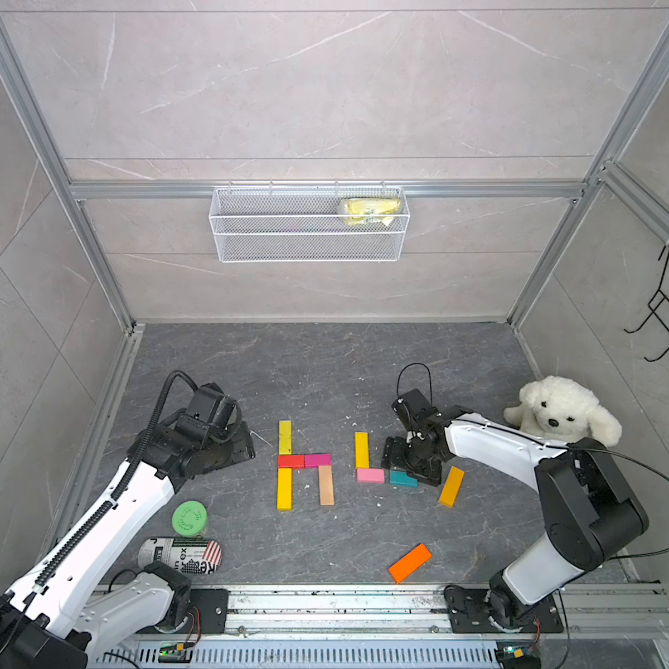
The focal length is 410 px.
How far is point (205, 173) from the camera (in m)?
0.92
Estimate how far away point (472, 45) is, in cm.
74.1
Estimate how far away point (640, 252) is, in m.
0.84
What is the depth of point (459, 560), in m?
0.82
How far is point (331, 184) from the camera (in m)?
0.92
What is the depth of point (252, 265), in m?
1.11
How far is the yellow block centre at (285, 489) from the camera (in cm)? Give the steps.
Actual size: about 8.8 cm
Opposite edges: (285, 468), (285, 510)
Size in pixels = 510 - 468 = 42 px
Distance = focal length * actual size / size in pixels = 410 * 8.8 / 42 = 85.9 cm
